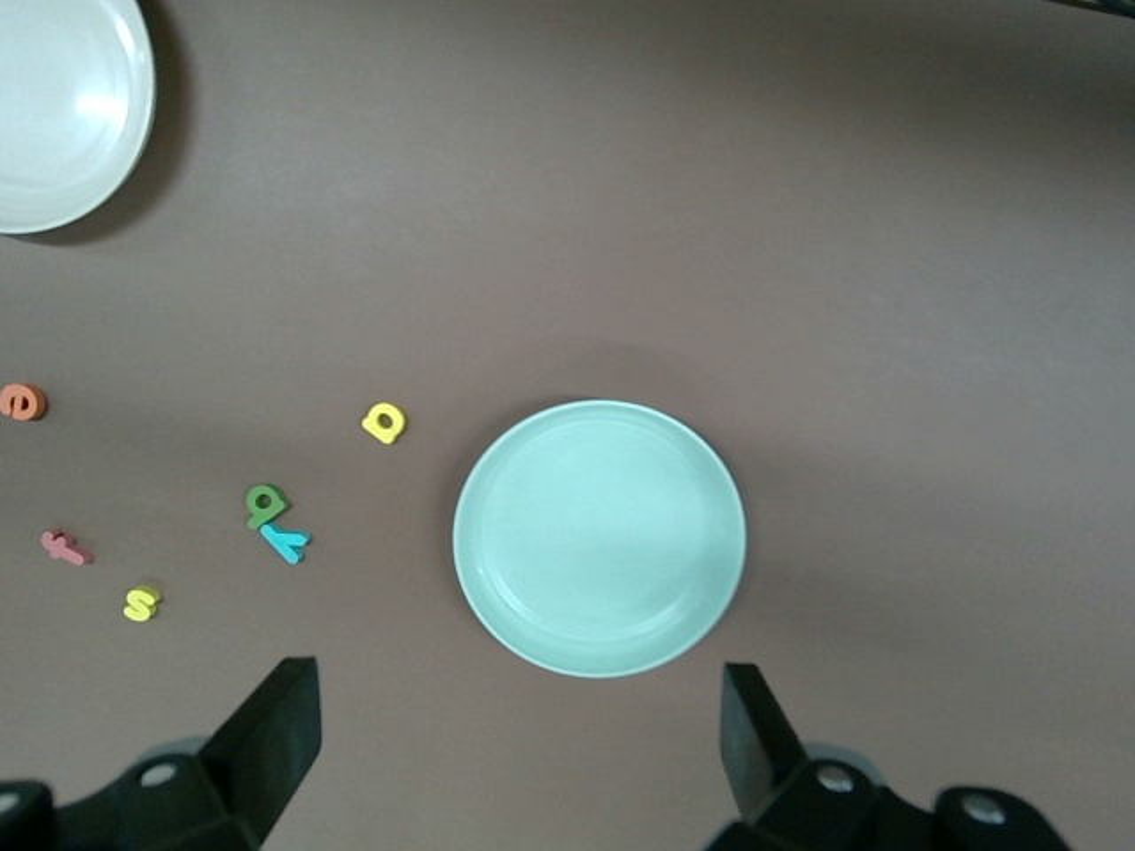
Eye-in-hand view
To fit around the round pale mint-green plate, the fingers should spread 0.201 metres.
From the lens, the round pale mint-green plate is about 0.488 metres away.
